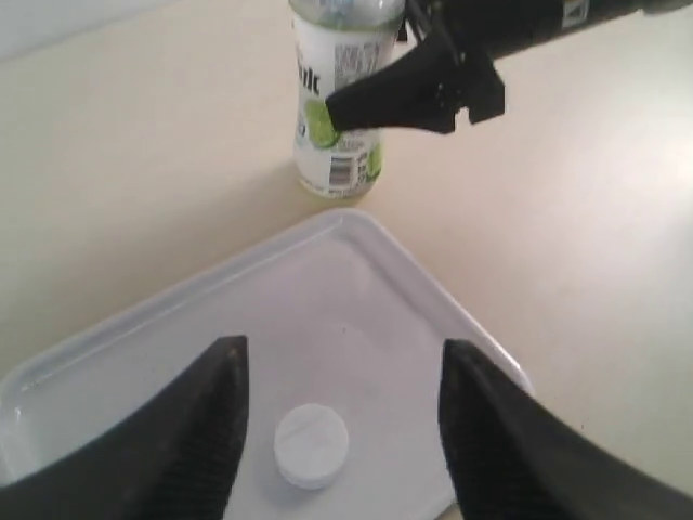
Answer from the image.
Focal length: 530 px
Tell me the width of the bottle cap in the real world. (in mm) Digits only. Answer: 37
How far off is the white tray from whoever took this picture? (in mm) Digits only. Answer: 337
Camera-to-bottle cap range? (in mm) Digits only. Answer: 268
